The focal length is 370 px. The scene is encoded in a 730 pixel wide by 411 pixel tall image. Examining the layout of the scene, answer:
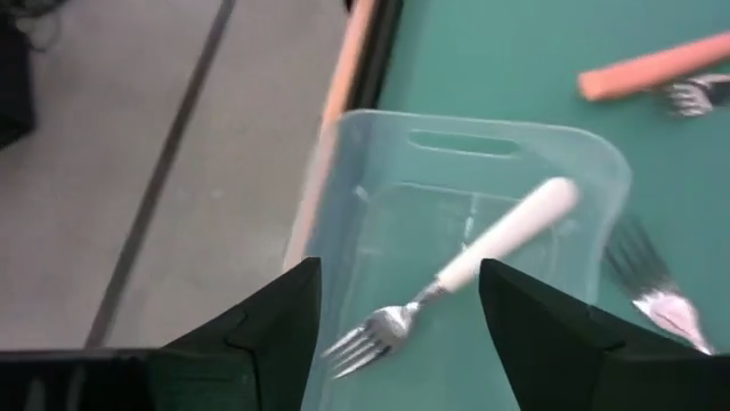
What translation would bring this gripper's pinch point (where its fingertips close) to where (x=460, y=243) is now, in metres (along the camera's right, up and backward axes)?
(0.047, -0.002, -0.118)

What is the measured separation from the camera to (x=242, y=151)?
1.344 m

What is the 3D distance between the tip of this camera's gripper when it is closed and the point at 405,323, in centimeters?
12.6

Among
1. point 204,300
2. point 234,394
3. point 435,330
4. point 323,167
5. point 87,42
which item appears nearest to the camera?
point 234,394

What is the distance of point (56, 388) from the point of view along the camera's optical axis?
0.114 feet

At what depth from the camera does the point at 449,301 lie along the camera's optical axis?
221 mm

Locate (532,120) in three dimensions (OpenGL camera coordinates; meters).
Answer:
(0.105, 0.057, -0.237)

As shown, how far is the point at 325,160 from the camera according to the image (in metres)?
0.245

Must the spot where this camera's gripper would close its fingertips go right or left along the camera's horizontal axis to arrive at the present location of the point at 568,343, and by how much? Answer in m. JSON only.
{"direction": "right", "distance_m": 0.026}

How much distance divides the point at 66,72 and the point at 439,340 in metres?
2.203

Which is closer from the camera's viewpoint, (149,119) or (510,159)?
(510,159)

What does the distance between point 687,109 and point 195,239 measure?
1.350 m

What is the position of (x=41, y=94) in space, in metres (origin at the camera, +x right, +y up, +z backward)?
(-1.531, 0.537, -1.714)

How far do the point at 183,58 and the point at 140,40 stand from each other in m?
0.291

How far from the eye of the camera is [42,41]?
1.815 meters

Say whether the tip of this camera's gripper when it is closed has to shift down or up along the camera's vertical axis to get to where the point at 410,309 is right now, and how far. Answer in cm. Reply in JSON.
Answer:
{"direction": "down", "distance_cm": 4.3}

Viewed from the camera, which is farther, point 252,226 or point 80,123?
point 80,123

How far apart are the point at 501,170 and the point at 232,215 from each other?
3.900ft

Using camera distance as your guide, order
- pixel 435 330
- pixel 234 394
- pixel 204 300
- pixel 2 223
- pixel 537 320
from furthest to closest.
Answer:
1. pixel 2 223
2. pixel 204 300
3. pixel 435 330
4. pixel 537 320
5. pixel 234 394

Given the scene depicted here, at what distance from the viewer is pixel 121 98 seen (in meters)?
1.575

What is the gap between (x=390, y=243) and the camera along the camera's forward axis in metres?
0.239

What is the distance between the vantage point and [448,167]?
0.243 m

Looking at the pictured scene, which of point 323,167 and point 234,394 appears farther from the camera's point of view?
point 323,167

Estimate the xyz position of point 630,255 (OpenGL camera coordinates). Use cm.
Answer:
(14.5, -2.6, -20.3)

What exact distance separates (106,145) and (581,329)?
186.7 centimetres

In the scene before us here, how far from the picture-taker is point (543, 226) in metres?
0.209

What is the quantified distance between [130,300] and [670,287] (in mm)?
1515
